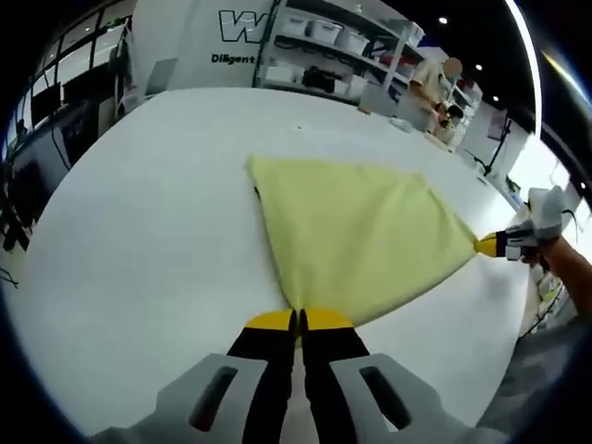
Prompt: Given 50 cm, is the person at pixel 435,92 nearer the camera than that? (Y/N)
Response: N

Prompt: Given 28 cm, is the pale yellow garment at pixel 356,236 nearer the camera than that? (Y/N)
Response: Y

Prompt: Given 30 cm, is the white table at pixel 148,213 nearer the camera than that? (Y/N)
Response: Y

Prompt: Given 30 cm, is the spot at 313,302 nearer the camera than that? (Y/N)
Response: Y

